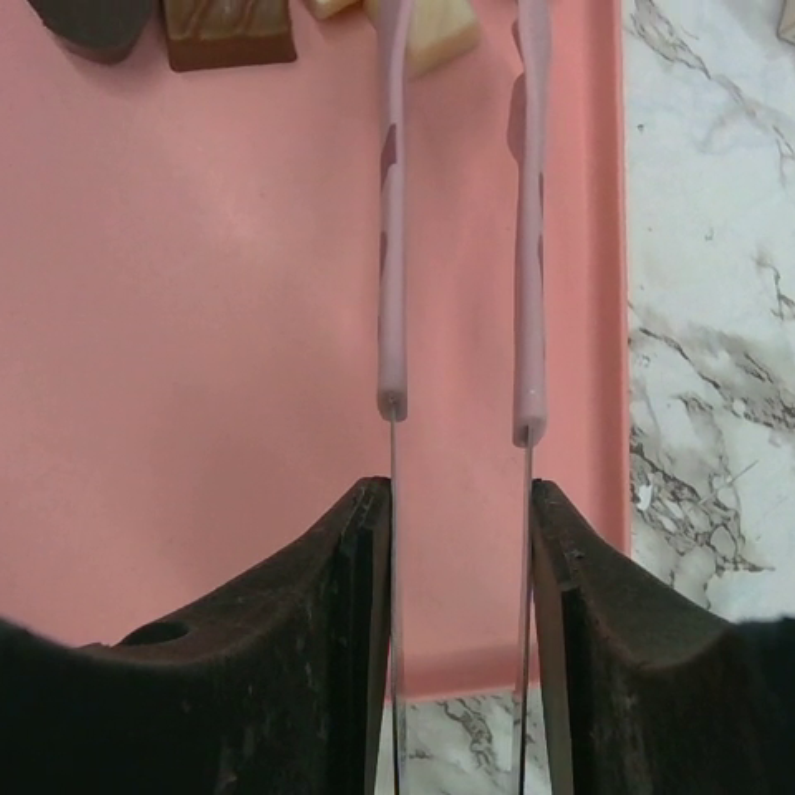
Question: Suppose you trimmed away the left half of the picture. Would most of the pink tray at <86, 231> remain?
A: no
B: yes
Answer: A

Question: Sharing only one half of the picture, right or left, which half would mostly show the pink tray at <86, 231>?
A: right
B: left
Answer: B

